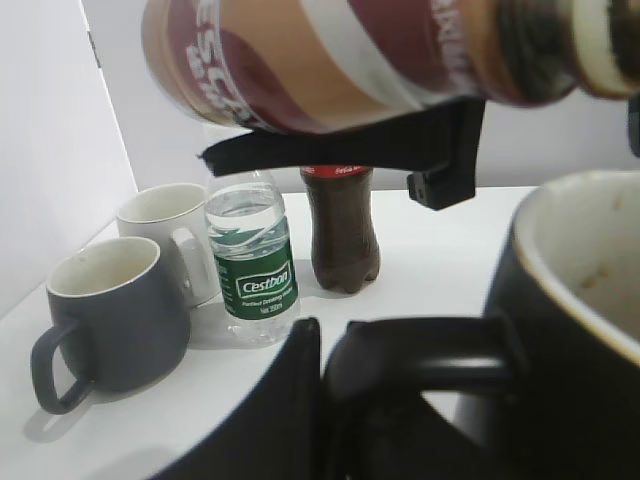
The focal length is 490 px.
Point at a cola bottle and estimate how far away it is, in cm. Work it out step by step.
Pixel: (339, 226)
Edge pixels: (312, 231), (373, 226)
Apparent size = √((373 - 312)² + (231 - 226)²) = 61 px
True size ≈ 5.4 cm
Depth = focal length × true size / apparent size = 490 × 5.4 / 61 = 43.4 cm
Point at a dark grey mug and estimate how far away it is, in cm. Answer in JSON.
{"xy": [105, 320], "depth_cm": 32.7}
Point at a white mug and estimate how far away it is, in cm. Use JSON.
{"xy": [166, 230], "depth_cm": 40.9}
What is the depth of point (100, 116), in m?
0.627
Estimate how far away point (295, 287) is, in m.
0.388
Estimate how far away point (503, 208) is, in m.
0.550
